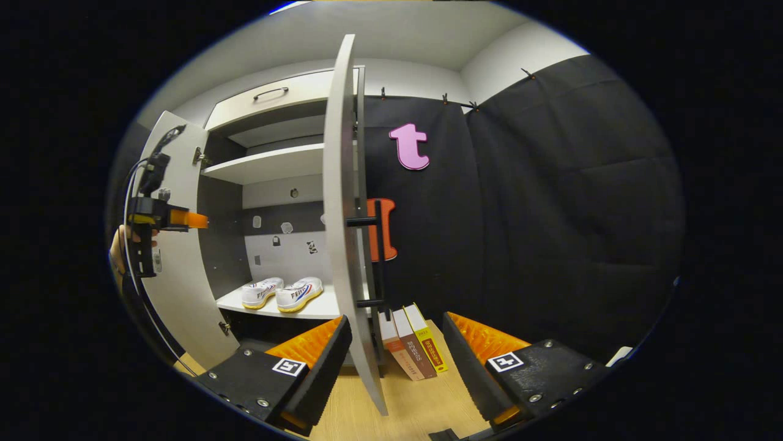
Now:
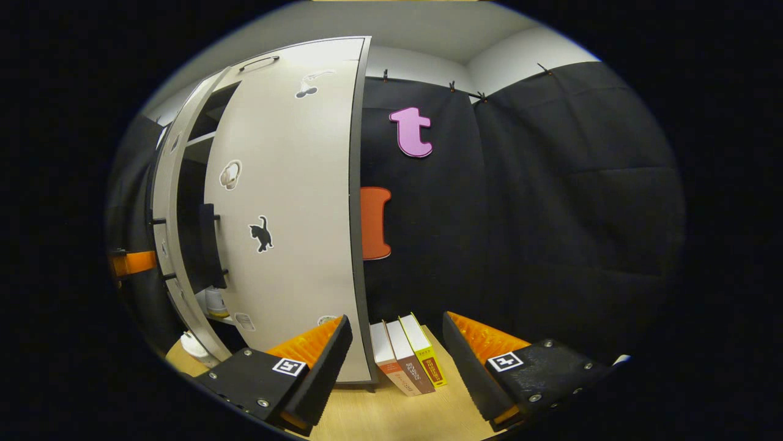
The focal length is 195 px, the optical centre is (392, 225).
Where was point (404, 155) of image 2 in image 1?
[404, 169]
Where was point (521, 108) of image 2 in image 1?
[508, 115]
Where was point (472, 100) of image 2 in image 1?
[465, 111]
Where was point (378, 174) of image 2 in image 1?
[383, 187]
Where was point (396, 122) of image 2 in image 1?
[396, 139]
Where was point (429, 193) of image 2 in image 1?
[428, 201]
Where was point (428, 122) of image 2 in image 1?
[424, 137]
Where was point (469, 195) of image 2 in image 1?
[465, 201]
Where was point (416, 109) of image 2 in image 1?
[412, 125]
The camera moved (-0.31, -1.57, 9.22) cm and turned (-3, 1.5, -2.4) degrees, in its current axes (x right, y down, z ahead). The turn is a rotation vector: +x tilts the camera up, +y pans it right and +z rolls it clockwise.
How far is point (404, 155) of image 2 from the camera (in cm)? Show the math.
Match in image 1: (404, 169)
Lens distortion: too large to triangulate
Depth by eye ≈ 71.8 cm
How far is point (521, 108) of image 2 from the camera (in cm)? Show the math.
Match in image 1: (508, 115)
Lens distortion: too large to triangulate
Depth by eye ≈ 61.5 cm
